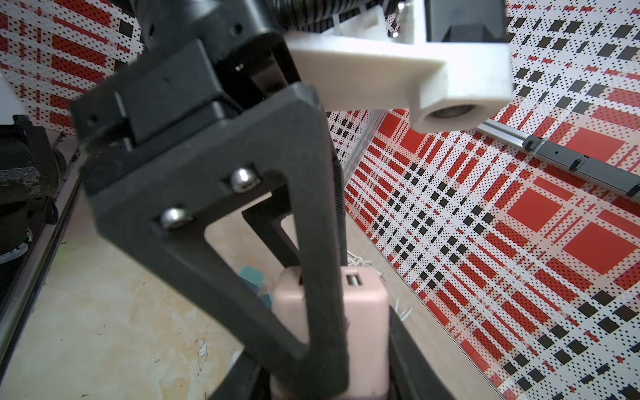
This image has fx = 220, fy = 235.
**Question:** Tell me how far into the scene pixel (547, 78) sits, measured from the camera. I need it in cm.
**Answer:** Approximately 51.7 cm.

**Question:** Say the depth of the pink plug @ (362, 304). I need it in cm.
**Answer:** Approximately 7.3 cm.

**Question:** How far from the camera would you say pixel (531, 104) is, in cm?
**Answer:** Approximately 53.3 cm.

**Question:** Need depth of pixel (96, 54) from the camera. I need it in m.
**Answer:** Approximately 0.426 m.

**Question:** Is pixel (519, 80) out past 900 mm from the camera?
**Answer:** No.

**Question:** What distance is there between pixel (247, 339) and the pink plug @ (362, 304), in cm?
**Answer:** Approximately 3.6 cm.

